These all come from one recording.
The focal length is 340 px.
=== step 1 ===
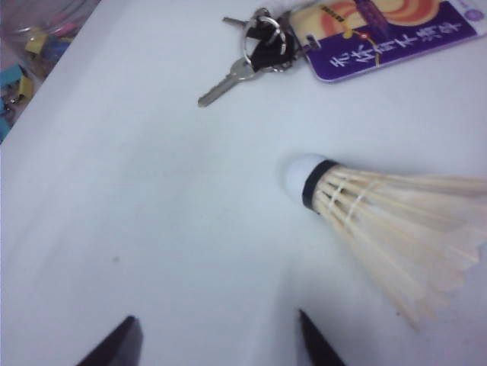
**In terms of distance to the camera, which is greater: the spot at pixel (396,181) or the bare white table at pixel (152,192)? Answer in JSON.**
{"value": "bare white table at pixel (152,192)"}

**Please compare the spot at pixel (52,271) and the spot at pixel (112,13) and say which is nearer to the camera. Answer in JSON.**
{"value": "spot at pixel (52,271)"}

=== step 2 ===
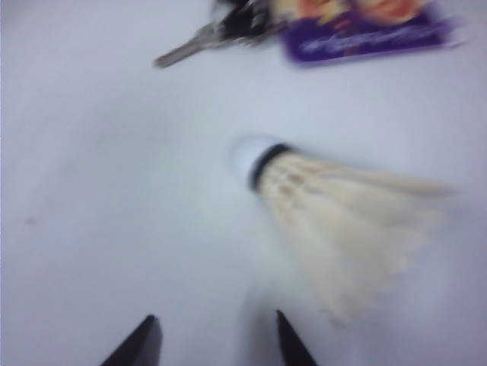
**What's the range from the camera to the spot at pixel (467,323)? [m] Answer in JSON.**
{"value_m": 0.140}

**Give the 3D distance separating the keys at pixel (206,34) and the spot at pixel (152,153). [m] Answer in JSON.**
{"value_m": 0.086}

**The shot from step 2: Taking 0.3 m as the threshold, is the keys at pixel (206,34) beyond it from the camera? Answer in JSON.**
{"value": false}

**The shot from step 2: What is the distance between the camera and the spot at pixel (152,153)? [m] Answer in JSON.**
{"value_m": 0.173}

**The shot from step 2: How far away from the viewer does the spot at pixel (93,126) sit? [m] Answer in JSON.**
{"value_m": 0.180}

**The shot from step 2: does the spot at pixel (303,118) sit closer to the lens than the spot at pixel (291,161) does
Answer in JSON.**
{"value": false}

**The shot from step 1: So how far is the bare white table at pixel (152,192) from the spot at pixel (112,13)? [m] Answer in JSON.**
{"value_m": 0.177}

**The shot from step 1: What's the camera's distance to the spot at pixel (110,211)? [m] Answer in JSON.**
{"value_m": 0.193}

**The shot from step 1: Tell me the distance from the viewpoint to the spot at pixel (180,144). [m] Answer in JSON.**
{"value_m": 0.207}

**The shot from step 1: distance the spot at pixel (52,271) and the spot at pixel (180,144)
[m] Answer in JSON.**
{"value_m": 0.096}

